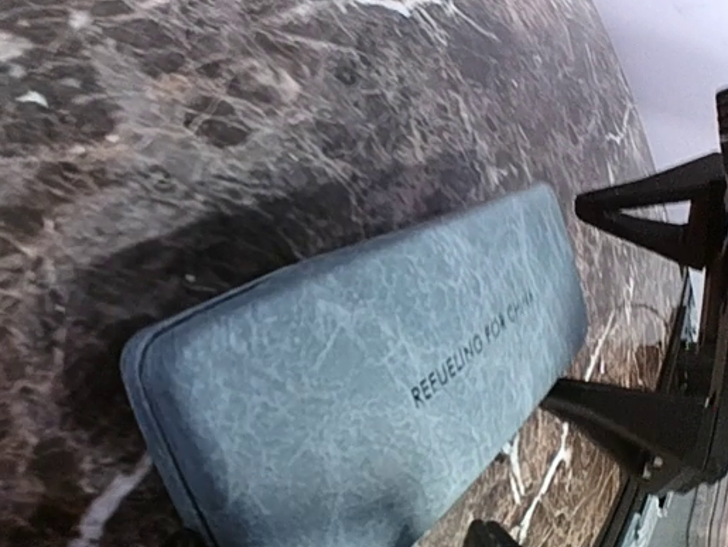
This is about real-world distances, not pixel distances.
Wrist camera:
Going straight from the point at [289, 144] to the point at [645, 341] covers 36.7 centimetres.
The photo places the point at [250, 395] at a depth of 7.8 centimetres.
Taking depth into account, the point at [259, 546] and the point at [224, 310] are 4.2 centimetres apart.
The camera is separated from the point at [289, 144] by 13.4 centimetres.
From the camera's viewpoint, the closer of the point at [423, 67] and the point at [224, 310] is the point at [224, 310].
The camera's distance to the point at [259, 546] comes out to 7.4 centimetres.
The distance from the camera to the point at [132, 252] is 9.9 centimetres.
